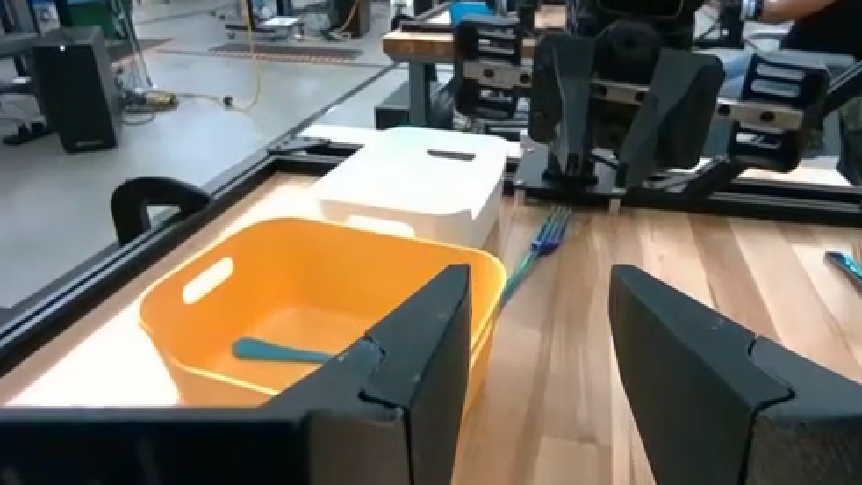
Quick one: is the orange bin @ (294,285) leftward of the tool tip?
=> Yes.
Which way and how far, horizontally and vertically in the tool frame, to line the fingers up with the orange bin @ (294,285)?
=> Left: 170 mm, down: 167 mm.
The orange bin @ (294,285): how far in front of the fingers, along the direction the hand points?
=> 300 mm.
